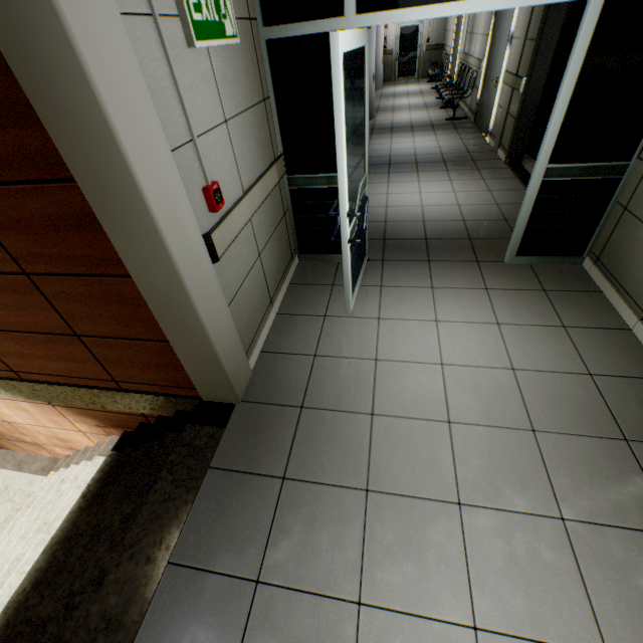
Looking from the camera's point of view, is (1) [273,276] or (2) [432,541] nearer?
(2) [432,541]

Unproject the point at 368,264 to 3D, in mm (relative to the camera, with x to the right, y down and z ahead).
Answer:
(526, -640, 3623)

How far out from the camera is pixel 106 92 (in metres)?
1.16

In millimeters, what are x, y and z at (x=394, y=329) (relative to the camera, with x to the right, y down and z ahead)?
(638, 66, 2816)

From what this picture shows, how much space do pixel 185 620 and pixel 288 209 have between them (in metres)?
3.22

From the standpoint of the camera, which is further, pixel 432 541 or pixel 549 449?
pixel 549 449

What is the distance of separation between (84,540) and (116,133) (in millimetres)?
2455

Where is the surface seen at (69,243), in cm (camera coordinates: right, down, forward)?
(-130, -40, 166)

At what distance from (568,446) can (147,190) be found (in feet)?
8.67

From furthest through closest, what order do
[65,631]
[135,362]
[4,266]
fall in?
[135,362]
[4,266]
[65,631]

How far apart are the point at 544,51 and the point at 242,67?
4.77m

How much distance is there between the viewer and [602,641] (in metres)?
1.33

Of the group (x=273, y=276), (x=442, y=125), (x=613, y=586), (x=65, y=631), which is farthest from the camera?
(x=442, y=125)

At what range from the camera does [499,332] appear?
267cm

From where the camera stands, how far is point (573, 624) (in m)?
1.37

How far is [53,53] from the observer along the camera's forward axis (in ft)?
3.51

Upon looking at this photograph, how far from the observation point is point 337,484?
1890 millimetres

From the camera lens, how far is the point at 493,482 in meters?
1.82

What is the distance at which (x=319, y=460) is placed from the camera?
2006 mm

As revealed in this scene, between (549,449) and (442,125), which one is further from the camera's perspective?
(442,125)

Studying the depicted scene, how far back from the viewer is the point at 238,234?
219cm

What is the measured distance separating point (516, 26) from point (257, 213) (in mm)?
6244

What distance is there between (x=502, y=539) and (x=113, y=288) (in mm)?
2468
